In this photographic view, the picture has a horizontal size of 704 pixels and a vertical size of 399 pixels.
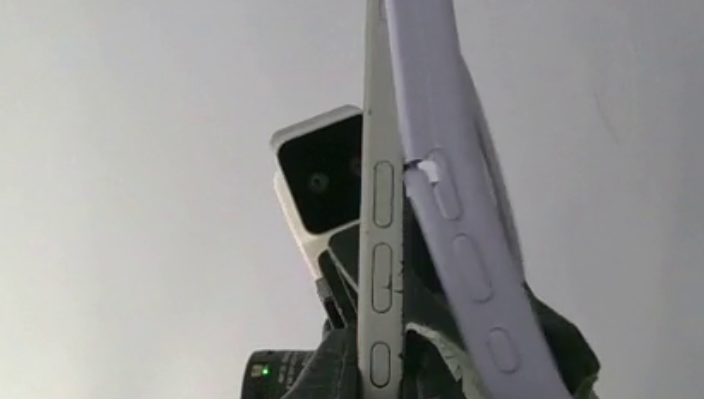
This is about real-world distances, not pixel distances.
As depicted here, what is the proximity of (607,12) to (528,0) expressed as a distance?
6.3 cm

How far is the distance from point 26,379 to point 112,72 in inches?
15.22

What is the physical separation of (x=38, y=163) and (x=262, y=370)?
0.445 metres

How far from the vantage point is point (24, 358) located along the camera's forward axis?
0.813 metres

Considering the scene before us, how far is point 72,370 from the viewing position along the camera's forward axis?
815mm

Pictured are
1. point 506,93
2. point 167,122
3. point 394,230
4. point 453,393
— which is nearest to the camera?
point 453,393

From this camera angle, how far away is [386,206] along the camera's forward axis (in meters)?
0.128

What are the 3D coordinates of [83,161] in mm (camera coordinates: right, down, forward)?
(-244, -33, 695)

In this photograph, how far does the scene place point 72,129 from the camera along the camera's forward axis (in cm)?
68.0

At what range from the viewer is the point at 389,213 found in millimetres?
127

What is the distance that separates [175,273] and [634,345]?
464mm

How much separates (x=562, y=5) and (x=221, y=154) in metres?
0.316

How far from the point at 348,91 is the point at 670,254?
0.332 m

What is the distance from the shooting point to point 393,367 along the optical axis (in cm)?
11.4

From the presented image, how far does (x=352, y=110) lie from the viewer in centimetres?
30.8

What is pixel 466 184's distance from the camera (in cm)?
12.5

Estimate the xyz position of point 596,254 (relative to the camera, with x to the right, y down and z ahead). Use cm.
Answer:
(22.9, 5.1, 67.8)

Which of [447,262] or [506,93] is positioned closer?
[447,262]

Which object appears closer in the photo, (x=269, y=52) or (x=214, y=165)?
(x=269, y=52)

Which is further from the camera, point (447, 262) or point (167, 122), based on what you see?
point (167, 122)

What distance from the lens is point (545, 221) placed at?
669mm

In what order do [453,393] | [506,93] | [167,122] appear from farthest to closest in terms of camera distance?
[167,122] → [506,93] → [453,393]

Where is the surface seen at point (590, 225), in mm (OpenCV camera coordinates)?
(218, 24, 666)
